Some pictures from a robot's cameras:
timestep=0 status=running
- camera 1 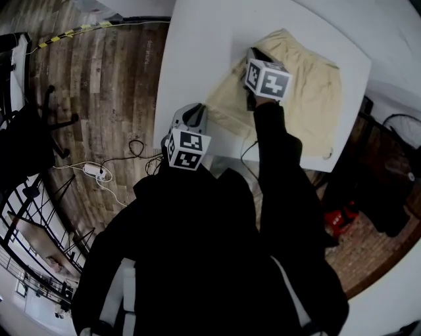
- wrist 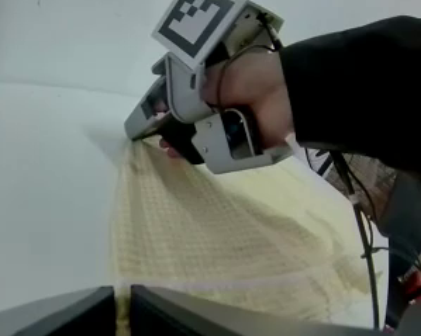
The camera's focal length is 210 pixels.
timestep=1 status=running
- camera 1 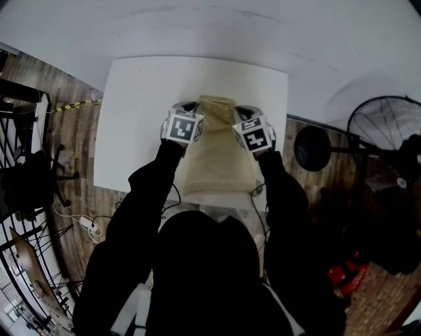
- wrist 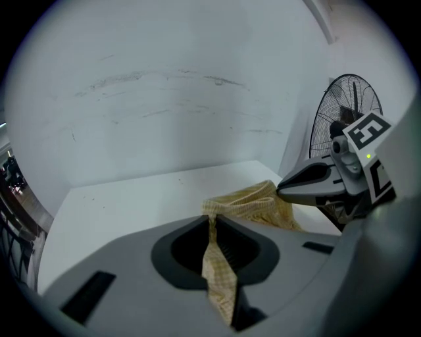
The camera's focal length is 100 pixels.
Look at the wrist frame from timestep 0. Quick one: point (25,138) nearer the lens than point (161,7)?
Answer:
yes
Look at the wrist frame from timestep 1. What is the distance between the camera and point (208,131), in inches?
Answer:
11.9 in
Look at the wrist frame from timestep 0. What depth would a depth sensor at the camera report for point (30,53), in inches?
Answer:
11.0 in
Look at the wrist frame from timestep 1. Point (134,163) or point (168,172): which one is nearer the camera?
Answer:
point (134,163)
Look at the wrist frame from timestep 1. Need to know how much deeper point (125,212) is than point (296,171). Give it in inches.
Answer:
1.6 in
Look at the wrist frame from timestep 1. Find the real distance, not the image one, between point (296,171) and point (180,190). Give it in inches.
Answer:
10.6 in
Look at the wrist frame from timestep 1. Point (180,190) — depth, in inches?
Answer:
10.3 in
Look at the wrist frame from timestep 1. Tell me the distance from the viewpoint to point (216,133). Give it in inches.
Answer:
12.5 in
